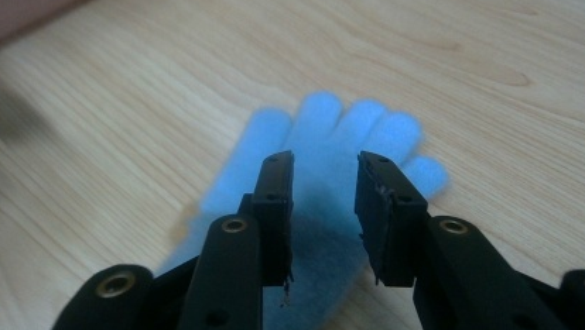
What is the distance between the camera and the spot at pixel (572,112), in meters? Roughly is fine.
Approx. 0.16 m.
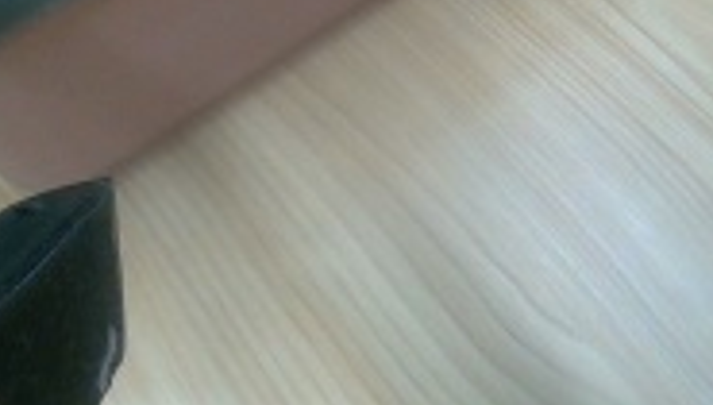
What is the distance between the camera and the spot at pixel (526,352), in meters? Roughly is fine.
Approx. 0.22 m.
